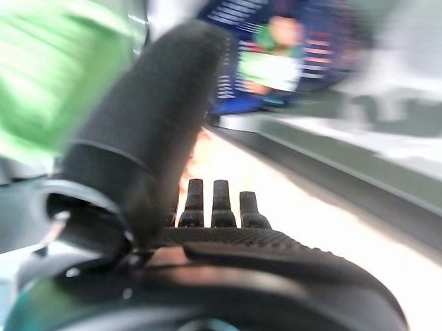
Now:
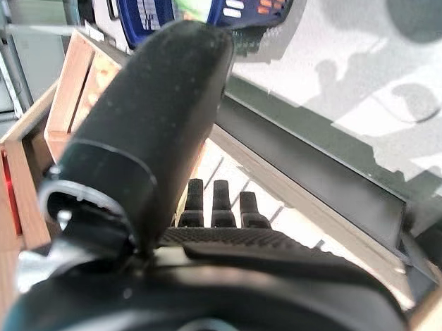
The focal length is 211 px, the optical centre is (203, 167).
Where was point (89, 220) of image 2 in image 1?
on the gripper
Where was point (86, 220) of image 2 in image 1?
on the gripper
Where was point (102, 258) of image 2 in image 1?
on the gripper
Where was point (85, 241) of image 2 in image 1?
on the gripper
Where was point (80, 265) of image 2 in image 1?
on the gripper
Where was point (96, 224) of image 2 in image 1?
on the gripper
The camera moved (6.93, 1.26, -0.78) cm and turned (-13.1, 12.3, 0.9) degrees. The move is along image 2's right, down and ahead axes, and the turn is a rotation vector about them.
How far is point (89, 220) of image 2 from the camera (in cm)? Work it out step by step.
In image 1: it moves with the camera, so can't triangulate
Estimated depth ≈ 5.5 cm
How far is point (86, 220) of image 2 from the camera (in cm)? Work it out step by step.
In image 1: it moves with the camera, so can't triangulate
Estimated depth ≈ 5.5 cm
